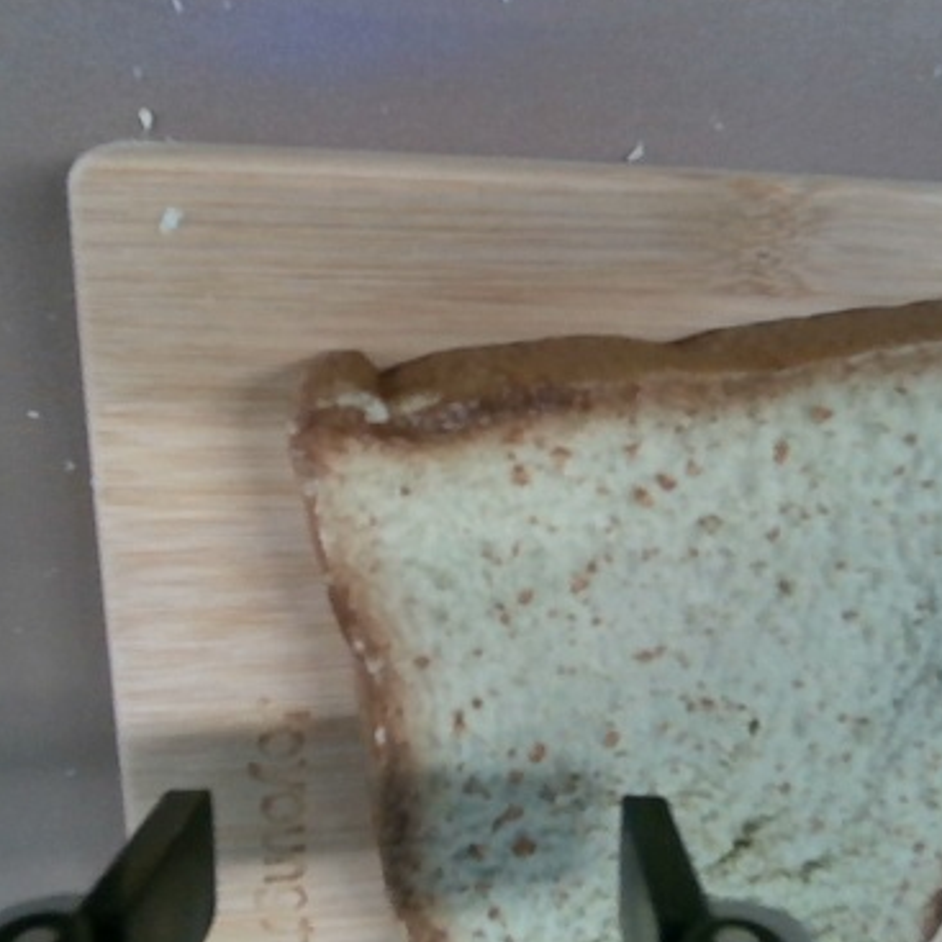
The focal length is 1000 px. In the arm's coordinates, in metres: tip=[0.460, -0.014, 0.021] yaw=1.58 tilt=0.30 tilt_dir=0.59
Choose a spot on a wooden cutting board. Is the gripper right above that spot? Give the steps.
Wooden cutting board: pixel (201, 373)
Where the gripper would land: (423, 841)
Offset right in the image ~ -0.028 m
Offset up in the image ~ 0.078 m
Image right, in the arm's axes = (cos(yaw), sin(yaw)) = (cos(1.58), sin(1.58)) = (-0.009, 1.000)
Image up, in the arm's axes = (-sin(yaw), cos(yaw)) = (-1.000, -0.009)
Move = offset right * image right + offset up * image up = -0.028 * (-0.009, 1.000) + 0.078 * (-1.000, -0.009) = (-0.078, -0.029) m
Goal = tip + move = (0.460, -0.014) + (-0.078, -0.029) = (0.382, -0.043) m
Length of the move = sqrt((-0.078)**2 + (-0.029)**2) = 0.083 m
Lined up (within 0.02 m)? 0.083 >= 0.02, so no
